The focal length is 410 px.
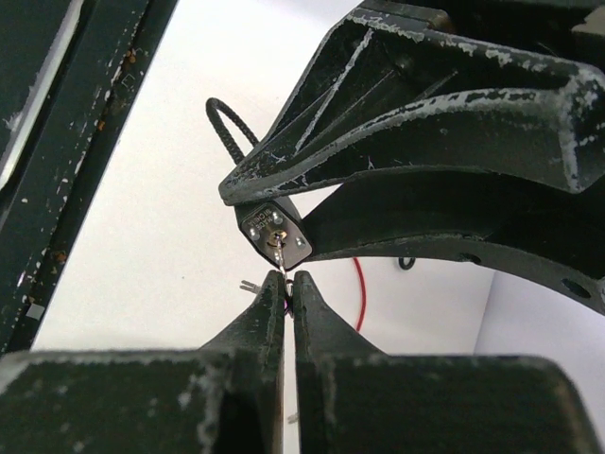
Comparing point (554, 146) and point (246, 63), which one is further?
point (246, 63)

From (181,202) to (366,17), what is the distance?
1.180ft

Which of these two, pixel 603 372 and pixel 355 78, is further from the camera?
pixel 603 372

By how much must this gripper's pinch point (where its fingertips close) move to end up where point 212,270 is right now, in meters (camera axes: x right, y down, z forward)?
(-0.101, 0.034, 0.326)

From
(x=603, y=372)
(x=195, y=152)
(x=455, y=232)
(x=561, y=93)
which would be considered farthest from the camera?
(x=603, y=372)

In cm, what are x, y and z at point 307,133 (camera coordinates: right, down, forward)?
(0.2, -3.1, 13.7)

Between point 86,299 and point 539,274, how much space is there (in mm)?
407

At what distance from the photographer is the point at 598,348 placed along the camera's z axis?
636 mm

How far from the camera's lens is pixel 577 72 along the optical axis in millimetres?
68

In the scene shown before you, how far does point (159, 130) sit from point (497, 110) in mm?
413

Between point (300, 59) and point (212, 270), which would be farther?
point (300, 59)

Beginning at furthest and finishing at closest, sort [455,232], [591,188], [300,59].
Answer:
[300,59] → [455,232] → [591,188]

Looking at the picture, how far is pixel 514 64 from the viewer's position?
3.08 inches

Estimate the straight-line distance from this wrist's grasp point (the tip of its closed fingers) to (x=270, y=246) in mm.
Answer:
14

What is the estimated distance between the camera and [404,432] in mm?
31

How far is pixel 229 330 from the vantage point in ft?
0.298

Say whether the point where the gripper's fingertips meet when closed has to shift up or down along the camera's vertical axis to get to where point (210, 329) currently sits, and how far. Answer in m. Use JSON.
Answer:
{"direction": "down", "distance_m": 0.103}

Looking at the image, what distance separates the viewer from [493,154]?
0.283 feet

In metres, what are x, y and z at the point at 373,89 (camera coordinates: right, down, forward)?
(0.023, -0.044, 0.130)

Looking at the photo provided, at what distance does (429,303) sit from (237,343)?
66.5 centimetres

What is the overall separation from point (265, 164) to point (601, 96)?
101 millimetres

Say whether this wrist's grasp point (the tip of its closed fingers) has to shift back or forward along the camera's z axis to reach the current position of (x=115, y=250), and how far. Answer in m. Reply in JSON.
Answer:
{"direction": "forward", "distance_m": 0.266}

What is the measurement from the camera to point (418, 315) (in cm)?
68.1

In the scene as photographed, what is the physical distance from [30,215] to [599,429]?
787mm

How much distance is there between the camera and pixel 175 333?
17.87 inches

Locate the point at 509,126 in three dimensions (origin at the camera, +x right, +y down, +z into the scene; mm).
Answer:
(39, -19, 78)

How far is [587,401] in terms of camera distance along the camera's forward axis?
0.622 m
